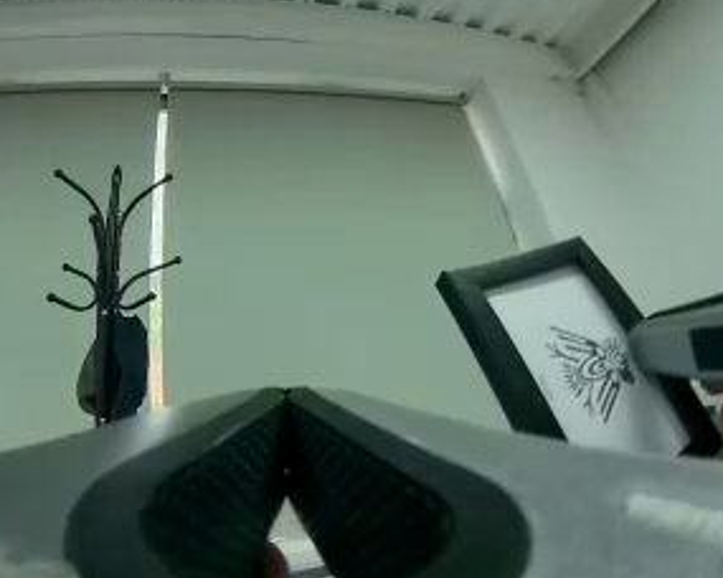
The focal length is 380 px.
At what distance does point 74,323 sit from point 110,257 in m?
0.583

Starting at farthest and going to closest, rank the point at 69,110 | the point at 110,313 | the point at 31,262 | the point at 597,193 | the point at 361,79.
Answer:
1. the point at 597,193
2. the point at 361,79
3. the point at 69,110
4. the point at 31,262
5. the point at 110,313

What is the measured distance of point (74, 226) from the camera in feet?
3.980

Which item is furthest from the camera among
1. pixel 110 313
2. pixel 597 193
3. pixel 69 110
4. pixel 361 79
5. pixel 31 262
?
pixel 597 193

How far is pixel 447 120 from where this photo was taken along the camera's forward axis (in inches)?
81.01

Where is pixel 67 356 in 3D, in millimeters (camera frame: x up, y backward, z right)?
(-291, -1119, -1006)

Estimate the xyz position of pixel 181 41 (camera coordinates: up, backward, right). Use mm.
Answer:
(1137, -1385, -808)

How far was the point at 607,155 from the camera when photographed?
2.227m

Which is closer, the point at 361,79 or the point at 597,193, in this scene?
the point at 361,79

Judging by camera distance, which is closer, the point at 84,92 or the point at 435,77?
the point at 84,92

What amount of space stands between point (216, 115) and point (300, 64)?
50.8cm

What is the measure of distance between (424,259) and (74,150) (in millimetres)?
1637

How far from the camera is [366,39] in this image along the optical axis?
5.461 ft

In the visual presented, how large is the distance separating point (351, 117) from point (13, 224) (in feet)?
5.422

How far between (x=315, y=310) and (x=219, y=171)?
0.720 metres

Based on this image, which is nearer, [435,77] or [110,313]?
[110,313]

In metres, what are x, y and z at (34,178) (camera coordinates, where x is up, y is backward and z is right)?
(0.404, -1.177, -1.353)

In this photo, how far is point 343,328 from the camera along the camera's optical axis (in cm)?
152.5

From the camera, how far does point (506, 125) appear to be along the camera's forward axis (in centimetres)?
193.7

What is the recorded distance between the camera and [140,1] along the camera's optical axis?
1240mm

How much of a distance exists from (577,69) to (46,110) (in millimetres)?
3211

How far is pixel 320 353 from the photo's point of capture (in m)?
1.467

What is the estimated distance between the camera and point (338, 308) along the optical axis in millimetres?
1538
